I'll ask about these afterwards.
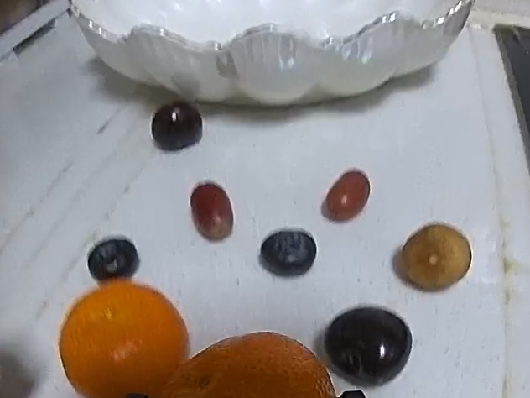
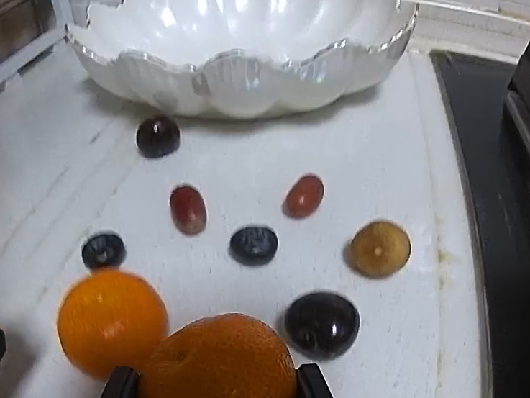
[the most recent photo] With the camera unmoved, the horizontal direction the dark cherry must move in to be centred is right.
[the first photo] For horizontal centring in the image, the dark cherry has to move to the right.
